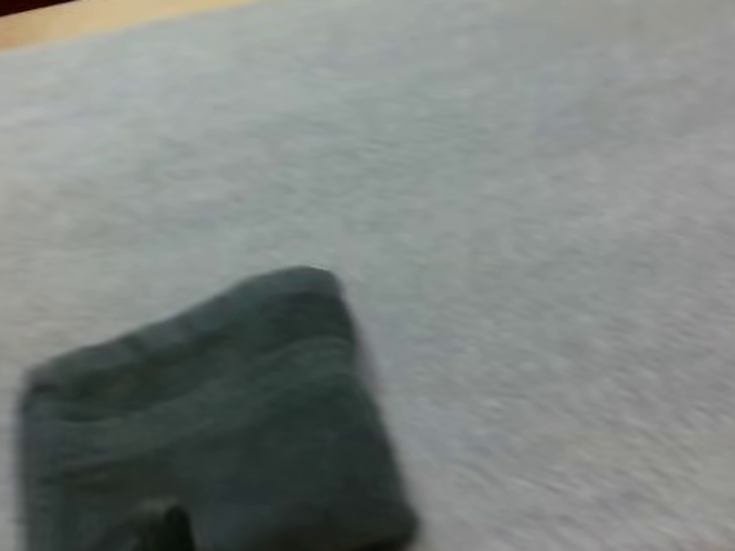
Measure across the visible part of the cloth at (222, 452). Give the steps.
Real span ≈ 13.7 cm
Edges: (27, 515), (374, 404)
Apparent span = √((374 − 27)² + (515 − 404)²) = 364 px
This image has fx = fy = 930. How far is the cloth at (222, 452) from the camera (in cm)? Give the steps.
Depth = focal length × real span / apparent span = 930 × 13.7 / 364 = 35.0 cm
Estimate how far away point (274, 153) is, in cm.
50.5
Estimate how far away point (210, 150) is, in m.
0.514
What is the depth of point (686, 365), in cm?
38.2
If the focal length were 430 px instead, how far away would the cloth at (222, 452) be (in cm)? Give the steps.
Depth = focal length × real span / apparent span = 430 × 13.7 / 364 = 16.2 cm
